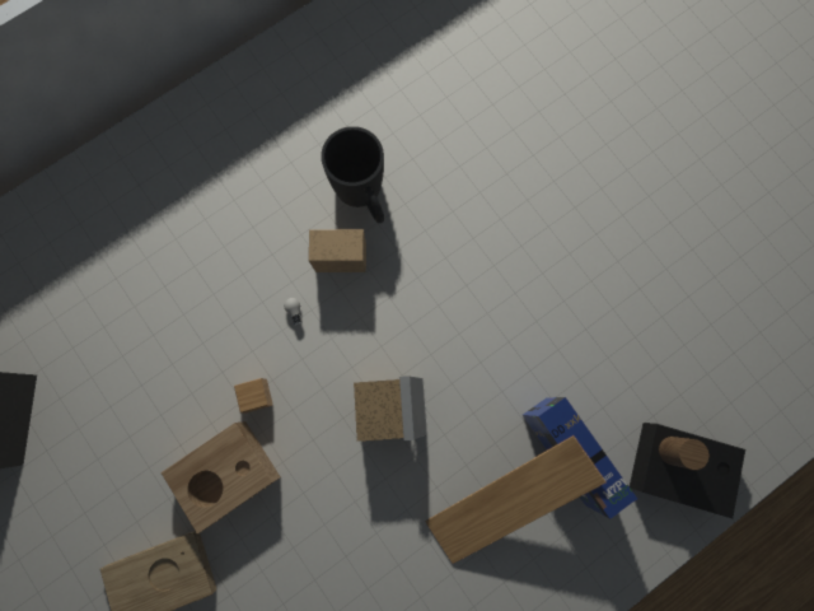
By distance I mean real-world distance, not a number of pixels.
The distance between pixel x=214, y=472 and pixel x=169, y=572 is 12.6 cm.
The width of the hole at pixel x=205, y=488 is 4.2 cm.
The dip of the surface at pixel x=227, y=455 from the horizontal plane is 0°.
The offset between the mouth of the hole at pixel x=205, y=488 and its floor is 3.2 cm.
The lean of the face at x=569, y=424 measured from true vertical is 90°.
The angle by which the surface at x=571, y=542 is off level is 0°.
